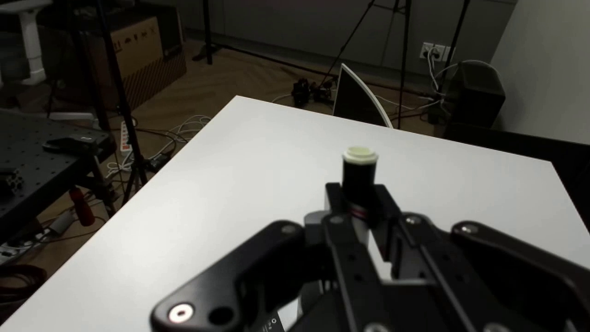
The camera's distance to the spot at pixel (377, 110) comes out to 152 centimetres.
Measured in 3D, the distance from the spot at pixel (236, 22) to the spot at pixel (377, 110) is 196 centimetres.
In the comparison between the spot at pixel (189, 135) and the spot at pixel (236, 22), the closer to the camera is the spot at pixel (189, 135).
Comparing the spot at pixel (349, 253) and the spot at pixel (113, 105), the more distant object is the spot at pixel (113, 105).
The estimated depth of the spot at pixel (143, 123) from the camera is 214 centimetres.
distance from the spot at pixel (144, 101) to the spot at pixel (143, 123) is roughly 31 centimetres
